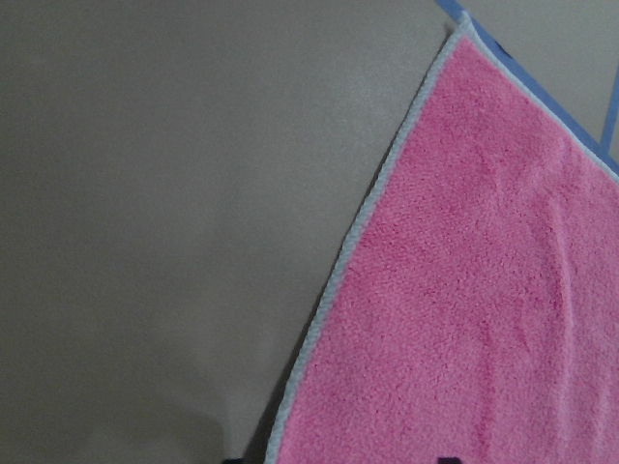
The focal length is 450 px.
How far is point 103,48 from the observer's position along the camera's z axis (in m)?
0.15

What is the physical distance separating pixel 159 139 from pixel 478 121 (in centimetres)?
15.5

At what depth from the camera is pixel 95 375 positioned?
0.466 ft

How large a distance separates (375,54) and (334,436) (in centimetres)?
16.3

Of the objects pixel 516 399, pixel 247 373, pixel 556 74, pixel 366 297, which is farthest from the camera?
pixel 556 74

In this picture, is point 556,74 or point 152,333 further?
point 556,74

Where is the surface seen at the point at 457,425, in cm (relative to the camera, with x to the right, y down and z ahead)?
(6.7, 8.6, 20.1)

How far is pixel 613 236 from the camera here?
27.0 cm

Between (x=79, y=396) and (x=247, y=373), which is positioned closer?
(x=79, y=396)

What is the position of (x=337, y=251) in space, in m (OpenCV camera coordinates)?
(0.011, 0.007, 0.186)

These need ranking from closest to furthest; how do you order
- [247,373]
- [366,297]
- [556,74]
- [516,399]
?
[247,373]
[366,297]
[516,399]
[556,74]

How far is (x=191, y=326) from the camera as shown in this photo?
15.7 centimetres

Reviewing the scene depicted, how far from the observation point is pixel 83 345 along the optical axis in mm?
141

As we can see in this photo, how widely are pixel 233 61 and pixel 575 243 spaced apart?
0.684ft

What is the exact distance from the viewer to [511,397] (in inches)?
8.56

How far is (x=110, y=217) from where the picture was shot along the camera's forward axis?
14.7cm

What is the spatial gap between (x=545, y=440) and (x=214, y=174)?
20.8cm

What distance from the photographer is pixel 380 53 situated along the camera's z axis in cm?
20.3

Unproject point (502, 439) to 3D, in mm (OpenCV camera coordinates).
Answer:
(91, 97, 212)

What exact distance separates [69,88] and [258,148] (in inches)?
2.60

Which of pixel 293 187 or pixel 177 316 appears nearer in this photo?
pixel 177 316

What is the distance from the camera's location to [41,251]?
5.42 inches

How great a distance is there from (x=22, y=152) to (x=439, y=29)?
189 millimetres
